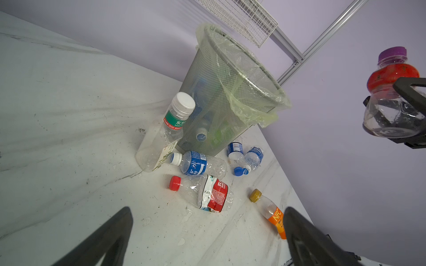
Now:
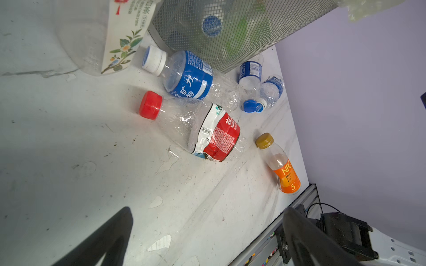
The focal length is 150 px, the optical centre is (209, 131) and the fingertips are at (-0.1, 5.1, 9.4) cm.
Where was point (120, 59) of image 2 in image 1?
[161, 162]
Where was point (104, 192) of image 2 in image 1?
[155, 234]
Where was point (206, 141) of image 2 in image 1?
[208, 199]
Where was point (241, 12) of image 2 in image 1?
[216, 127]
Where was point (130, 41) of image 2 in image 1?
[166, 155]
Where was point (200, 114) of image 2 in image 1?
[202, 183]
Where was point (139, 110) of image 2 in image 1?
[169, 186]
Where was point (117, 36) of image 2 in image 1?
[162, 156]
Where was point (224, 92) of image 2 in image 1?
[215, 167]
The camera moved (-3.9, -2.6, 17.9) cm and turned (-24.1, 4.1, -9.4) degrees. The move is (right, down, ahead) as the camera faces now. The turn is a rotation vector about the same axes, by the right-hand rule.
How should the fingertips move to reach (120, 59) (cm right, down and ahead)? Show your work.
Match in image 1: (161, 162)
Lens distortion: small, but non-square pixels can throw off triangulation
Estimated depth ≈ 17.0 cm
Right of the camera ≈ -10.1 cm
Down from the camera ≈ -7.6 cm
From the fingertips = (right, down, depth) − fingertips = (-10.1, -7.6, 17.0) − (-0.1, 5.1, 9.4) = (-10.0, -12.7, 7.6) cm
Is that point where the fingertips would close? no
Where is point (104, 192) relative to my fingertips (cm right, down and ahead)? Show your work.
Match in image 1: (155, 234)
Lens distortion: small, but non-square pixels can throw off triangulation
Estimated depth ≈ 15.9 cm
Right of the camera ≈ -11.1 cm
Down from the camera ≈ 6.1 cm
From the fingertips = (right, down, depth) − fingertips = (-11.1, 6.1, 15.9) − (-0.1, 5.1, 9.4) = (-11.0, 1.0, 6.5) cm
Is that point where the fingertips would close? no
